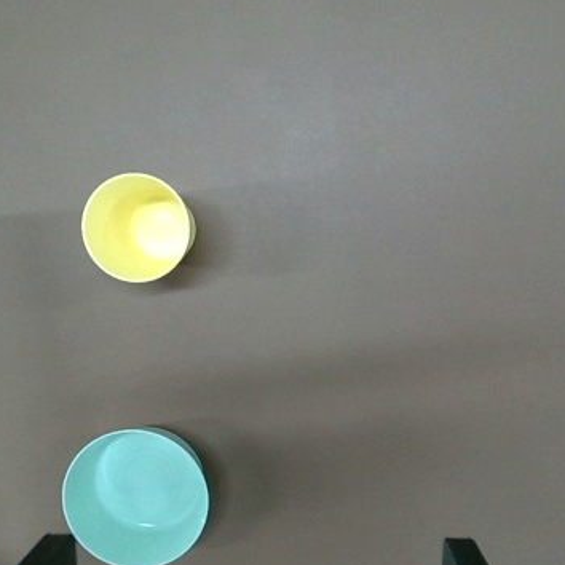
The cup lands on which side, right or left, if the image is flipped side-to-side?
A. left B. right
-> B.
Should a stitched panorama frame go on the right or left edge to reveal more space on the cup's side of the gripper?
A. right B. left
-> B.
